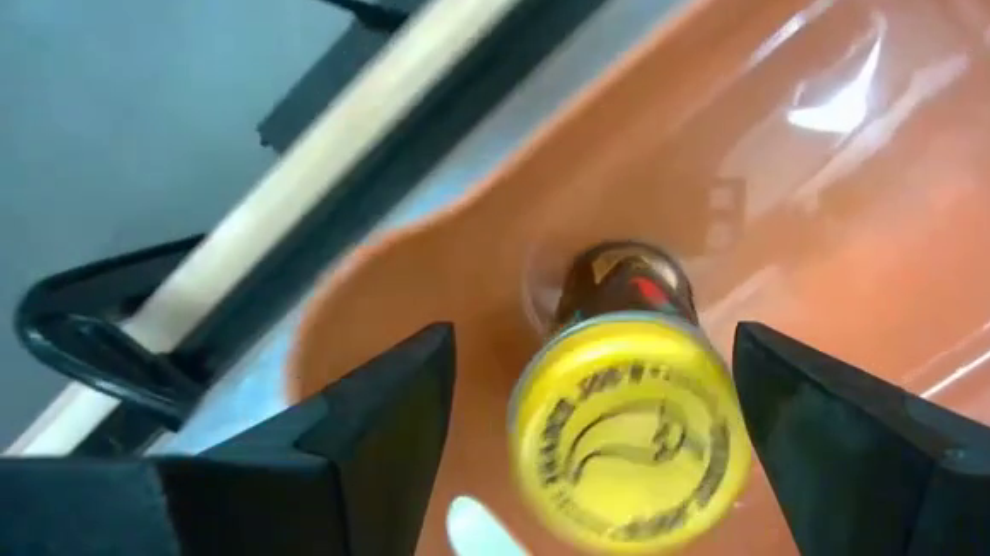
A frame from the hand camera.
Getting the TCP in line with the yellow-lidded spice jar takes 0.2 inches right and 0.4 inches down.
